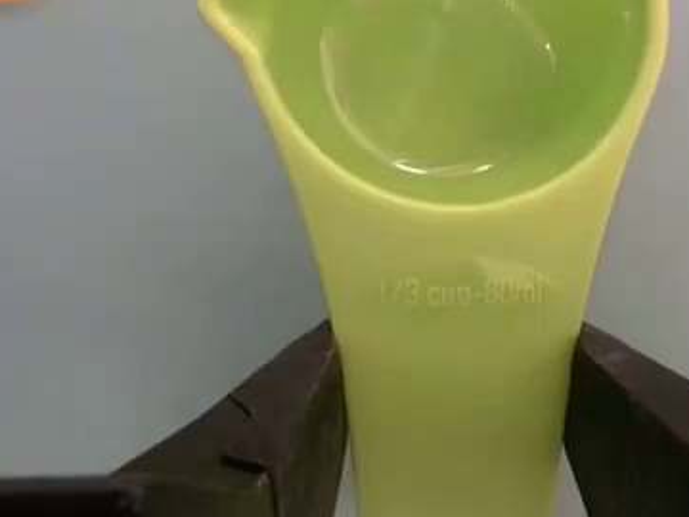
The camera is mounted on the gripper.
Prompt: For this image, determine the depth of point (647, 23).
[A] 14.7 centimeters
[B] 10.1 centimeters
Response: B

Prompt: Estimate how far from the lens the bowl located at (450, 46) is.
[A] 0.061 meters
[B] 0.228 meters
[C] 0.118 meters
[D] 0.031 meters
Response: C

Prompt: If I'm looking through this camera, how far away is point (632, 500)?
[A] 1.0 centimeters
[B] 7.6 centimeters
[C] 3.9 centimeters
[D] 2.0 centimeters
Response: B

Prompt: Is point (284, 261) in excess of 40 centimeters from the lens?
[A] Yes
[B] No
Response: B

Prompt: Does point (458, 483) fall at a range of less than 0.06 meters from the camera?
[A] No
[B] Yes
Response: A

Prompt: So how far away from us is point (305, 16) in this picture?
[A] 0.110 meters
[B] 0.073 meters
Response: A

